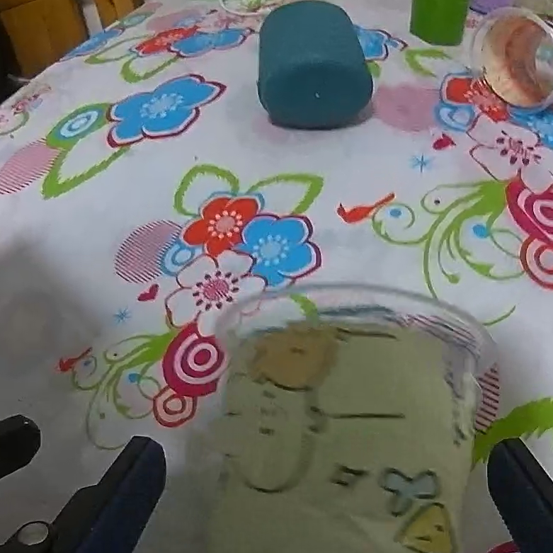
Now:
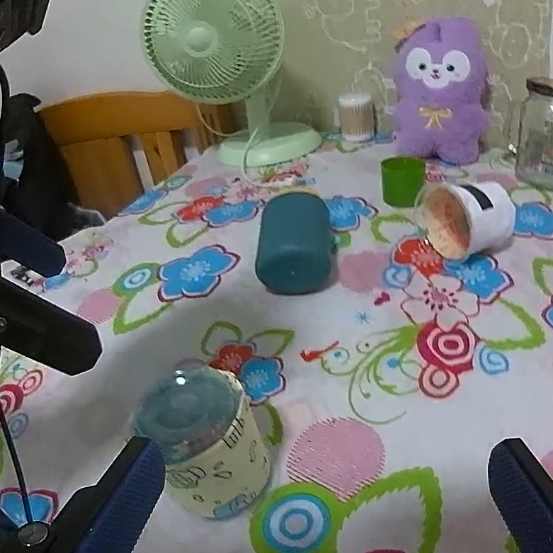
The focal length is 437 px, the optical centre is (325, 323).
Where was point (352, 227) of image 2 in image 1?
[378, 57]
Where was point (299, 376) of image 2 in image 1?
[341, 245]
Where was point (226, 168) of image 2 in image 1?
[199, 2]
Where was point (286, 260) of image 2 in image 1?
[311, 73]
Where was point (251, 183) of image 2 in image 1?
[233, 13]
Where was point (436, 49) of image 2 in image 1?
out of view
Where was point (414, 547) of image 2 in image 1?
out of view
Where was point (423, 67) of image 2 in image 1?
out of view
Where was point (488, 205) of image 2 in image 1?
out of view
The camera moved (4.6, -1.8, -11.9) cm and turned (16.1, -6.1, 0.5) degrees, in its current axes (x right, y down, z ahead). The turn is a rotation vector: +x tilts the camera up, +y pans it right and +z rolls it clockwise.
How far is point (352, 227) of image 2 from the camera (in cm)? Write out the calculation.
Same point in image 1: (378, 57)
Lens distortion: too large to triangulate
Depth ~ 45.6 cm
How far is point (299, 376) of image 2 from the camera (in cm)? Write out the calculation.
Same point in image 1: (341, 245)
Lens distortion: small
With the camera's turn undone = (341, 245) rotated by (-16.1, 6.1, -0.5) degrees = (388, 368)
Disparity in x = 388 - 299 = 89 px
Pixels from centre = 388 - 325 = 63 px
Depth = (focal length * move right - pixels from centre * move ahead) / disparity = (437 * 4.6 - 63 * (-11.9)) / 89 = (2010.2 - (-749.7)) / 89 = 2759.9 / 89 = 31.0 cm
